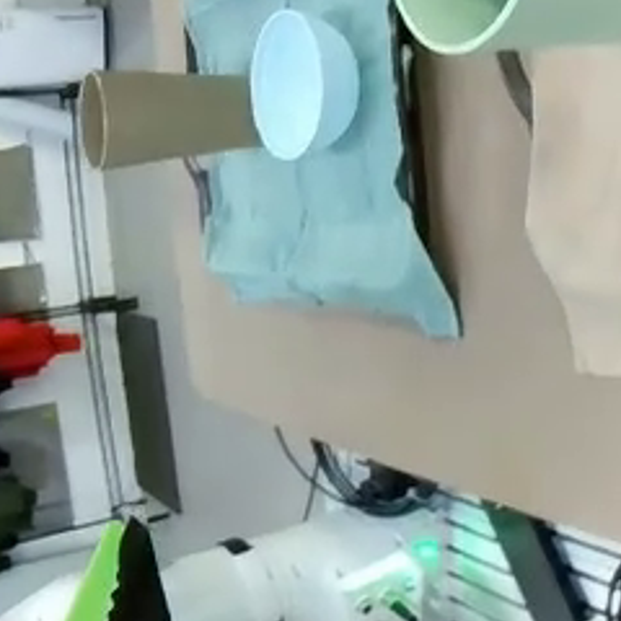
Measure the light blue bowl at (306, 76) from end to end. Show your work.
Actual size ~ 10.1 cm
Edge pixels: (305, 14), (305, 153)
Size in the image = 153 - 14 = 139 px
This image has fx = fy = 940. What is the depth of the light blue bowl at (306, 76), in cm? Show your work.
Distance = focal length * actual size / size in the image = 940 * 10.1 / 139 = 68.3 cm
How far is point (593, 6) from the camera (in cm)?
33.4
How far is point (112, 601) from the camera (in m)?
0.116
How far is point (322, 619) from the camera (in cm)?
94.9
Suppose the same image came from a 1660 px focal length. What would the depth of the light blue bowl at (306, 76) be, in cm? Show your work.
Distance = focal length * actual size / size in the image = 1660 * 10.1 / 139 = 120.6 cm
